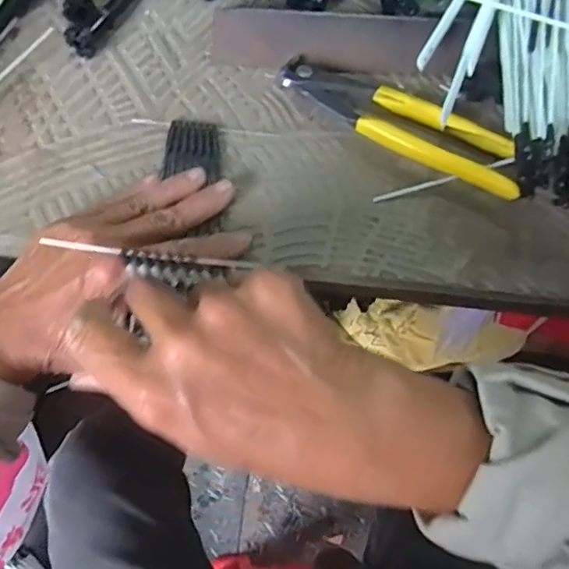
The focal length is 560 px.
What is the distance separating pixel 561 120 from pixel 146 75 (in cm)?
26.2

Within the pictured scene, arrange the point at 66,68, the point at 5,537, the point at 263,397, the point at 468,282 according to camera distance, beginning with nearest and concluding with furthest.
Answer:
the point at 263,397
the point at 468,282
the point at 66,68
the point at 5,537

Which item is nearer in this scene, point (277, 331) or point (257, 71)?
point (277, 331)

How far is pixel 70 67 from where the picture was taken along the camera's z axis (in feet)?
1.242

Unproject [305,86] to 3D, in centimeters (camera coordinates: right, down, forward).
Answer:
(1.3, -12.8, 36.4)

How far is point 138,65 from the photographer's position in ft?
1.249

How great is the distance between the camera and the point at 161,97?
37.1 cm

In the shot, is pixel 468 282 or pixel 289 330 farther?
pixel 468 282

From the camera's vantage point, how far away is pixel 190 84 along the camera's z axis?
0.377 metres

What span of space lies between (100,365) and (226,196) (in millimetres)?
156

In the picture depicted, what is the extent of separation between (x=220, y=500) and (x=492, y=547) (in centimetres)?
90.3

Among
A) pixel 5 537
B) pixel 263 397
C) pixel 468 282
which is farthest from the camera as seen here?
pixel 5 537

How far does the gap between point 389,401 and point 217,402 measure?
0.062m

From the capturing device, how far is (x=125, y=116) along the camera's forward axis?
36.4 cm

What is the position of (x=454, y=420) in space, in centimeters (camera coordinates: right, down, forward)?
(6.2, 5.0, 20.6)

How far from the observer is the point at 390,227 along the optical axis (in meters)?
0.345

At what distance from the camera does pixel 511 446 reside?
0.199 metres

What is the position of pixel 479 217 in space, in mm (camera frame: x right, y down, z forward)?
(121, -42, 349)

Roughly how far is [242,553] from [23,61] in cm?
89.8

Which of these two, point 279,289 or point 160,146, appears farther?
point 160,146

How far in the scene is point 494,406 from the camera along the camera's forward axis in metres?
0.207

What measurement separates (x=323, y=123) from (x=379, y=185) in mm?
58

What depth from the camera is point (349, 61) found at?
1.259 ft
